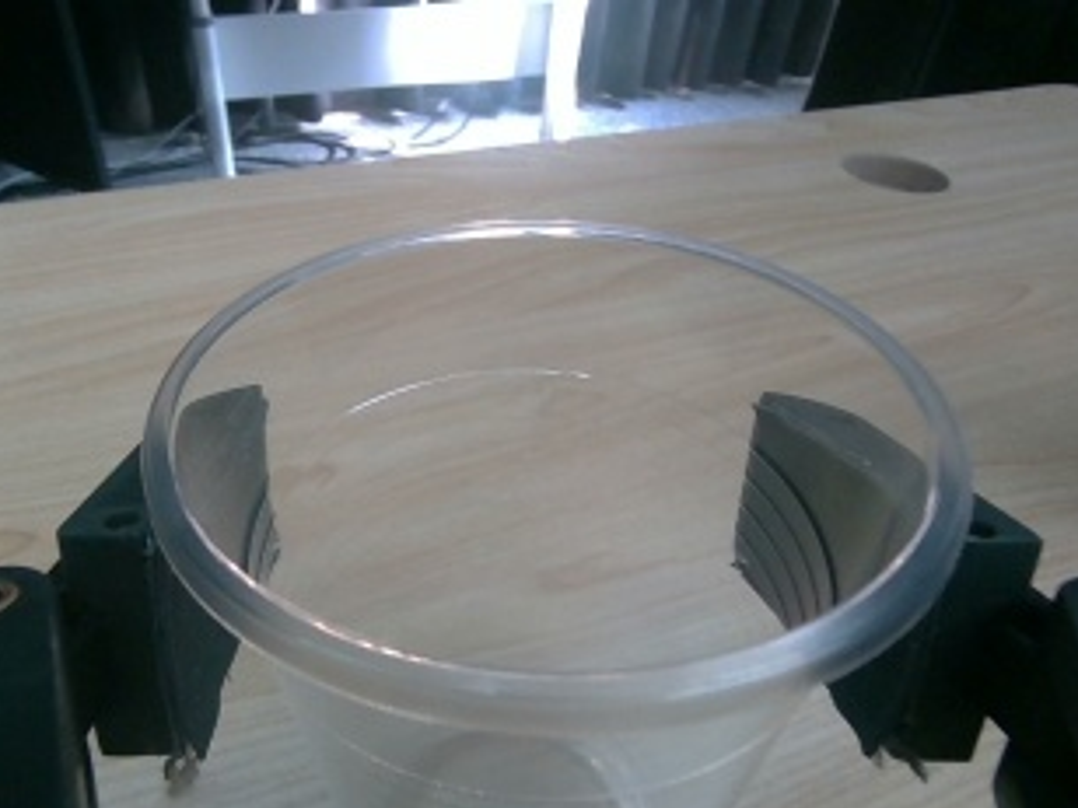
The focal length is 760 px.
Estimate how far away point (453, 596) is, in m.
0.168
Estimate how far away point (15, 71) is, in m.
1.361
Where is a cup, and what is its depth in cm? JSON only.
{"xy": [544, 393], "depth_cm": 15.0}
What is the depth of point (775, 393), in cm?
11.0
